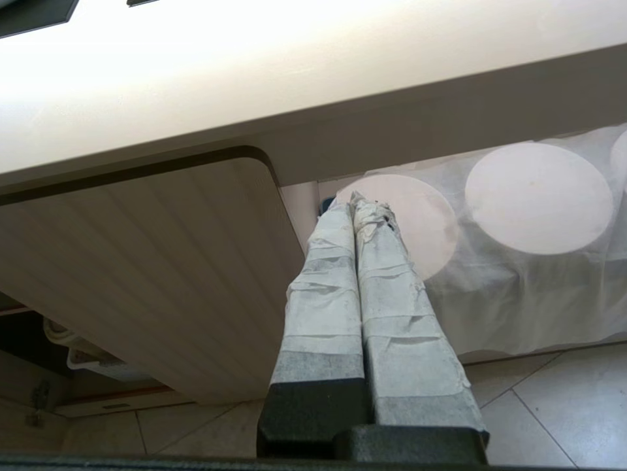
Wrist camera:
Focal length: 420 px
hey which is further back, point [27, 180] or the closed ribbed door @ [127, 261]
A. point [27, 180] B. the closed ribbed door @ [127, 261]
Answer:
B
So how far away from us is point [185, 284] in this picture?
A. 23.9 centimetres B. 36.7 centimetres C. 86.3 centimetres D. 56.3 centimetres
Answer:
D
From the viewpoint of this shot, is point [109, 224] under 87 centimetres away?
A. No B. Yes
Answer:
B
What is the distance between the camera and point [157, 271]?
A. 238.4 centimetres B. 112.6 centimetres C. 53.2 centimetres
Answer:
C
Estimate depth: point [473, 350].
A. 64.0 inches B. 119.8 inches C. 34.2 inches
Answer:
C
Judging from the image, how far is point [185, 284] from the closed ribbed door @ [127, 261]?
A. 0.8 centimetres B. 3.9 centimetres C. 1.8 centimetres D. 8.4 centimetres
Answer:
D
